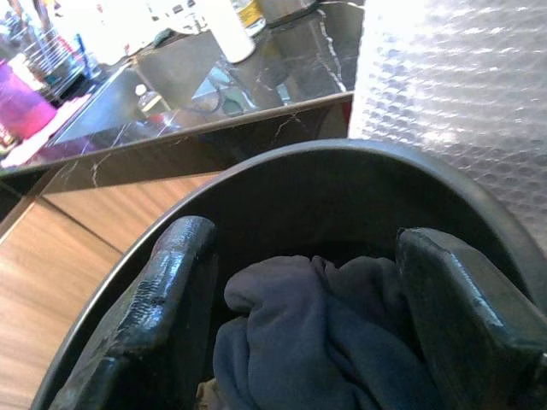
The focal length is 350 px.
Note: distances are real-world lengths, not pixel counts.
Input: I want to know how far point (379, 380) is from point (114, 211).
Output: Just about 0.86m.
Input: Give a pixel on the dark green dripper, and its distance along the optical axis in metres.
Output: I can't find the dark green dripper in this picture.
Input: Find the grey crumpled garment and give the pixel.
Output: (316, 342)
